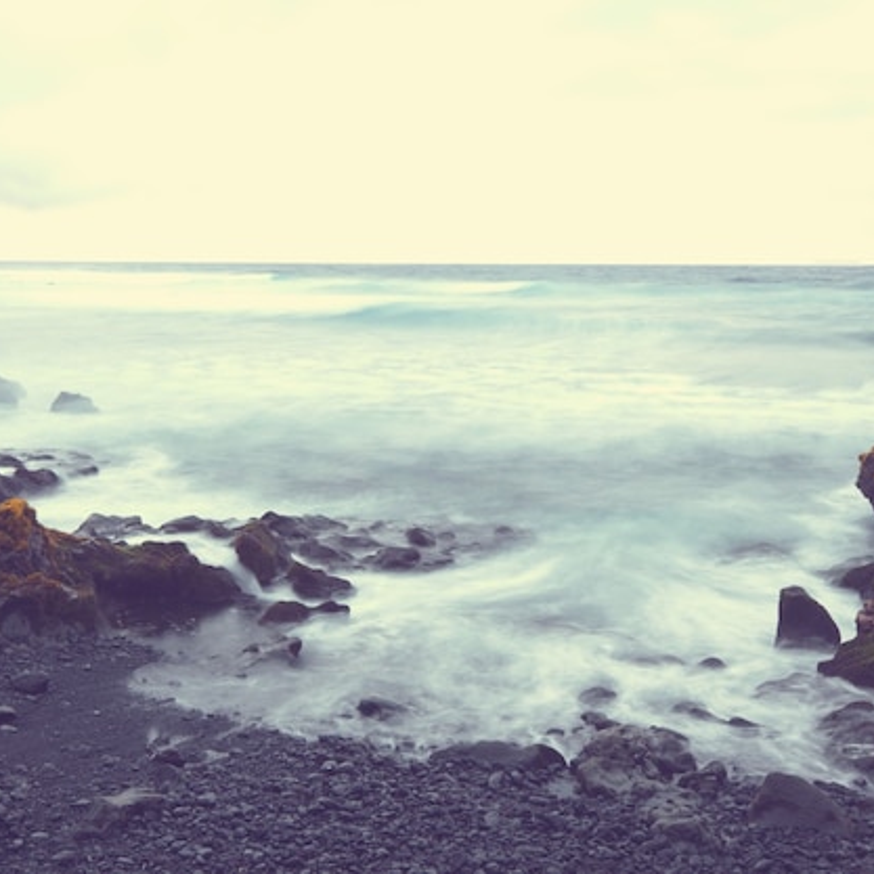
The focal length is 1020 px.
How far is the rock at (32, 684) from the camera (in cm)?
945.3
